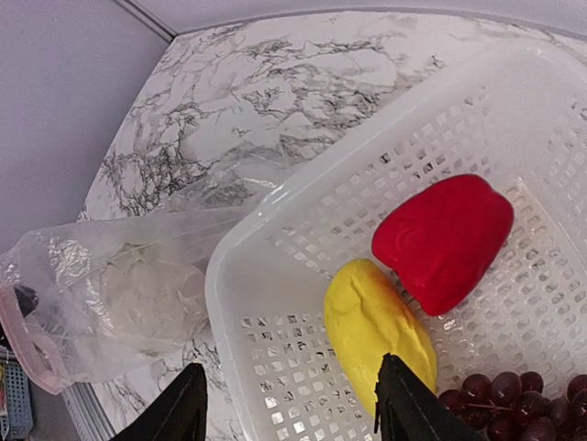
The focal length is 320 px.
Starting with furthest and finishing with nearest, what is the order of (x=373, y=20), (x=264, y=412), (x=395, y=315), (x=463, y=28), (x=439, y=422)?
(x=373, y=20)
(x=463, y=28)
(x=395, y=315)
(x=264, y=412)
(x=439, y=422)

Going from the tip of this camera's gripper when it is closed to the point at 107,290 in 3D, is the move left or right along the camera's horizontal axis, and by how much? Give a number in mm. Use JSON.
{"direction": "left", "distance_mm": 155}

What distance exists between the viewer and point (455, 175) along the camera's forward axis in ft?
0.58

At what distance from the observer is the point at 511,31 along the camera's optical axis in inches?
8.97

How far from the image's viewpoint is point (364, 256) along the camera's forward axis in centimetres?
22.8

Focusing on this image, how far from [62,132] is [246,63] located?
20.36 inches

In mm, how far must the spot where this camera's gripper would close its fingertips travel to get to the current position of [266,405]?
86

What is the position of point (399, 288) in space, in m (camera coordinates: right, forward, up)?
(0.080, 0.210, -0.049)

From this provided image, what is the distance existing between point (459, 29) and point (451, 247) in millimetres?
260

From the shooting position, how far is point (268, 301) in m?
0.20

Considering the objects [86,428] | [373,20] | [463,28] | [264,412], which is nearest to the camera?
[264,412]

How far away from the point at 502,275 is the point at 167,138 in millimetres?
503

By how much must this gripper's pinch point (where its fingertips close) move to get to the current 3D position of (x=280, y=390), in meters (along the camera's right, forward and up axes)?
(-0.005, 0.076, -0.050)

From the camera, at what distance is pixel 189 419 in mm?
76

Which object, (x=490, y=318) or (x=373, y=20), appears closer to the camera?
(x=490, y=318)

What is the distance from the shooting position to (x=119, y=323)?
9.48 inches

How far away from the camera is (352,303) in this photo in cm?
19.6

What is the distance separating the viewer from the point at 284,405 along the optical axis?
0.541 ft

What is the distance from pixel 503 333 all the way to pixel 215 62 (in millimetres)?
554

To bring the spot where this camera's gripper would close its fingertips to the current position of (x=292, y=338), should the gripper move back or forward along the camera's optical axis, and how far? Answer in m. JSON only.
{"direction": "forward", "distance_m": 0.105}

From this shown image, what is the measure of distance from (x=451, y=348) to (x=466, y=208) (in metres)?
0.10

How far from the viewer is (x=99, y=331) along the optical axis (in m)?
0.23

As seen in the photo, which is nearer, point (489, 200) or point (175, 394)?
point (175, 394)

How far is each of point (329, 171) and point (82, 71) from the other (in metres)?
0.75

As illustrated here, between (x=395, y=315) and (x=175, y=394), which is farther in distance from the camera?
(x=395, y=315)

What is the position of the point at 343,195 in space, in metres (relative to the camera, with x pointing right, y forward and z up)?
(0.034, 0.187, 0.014)

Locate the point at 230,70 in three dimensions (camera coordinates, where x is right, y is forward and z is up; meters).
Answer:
(-0.087, 0.459, 0.234)
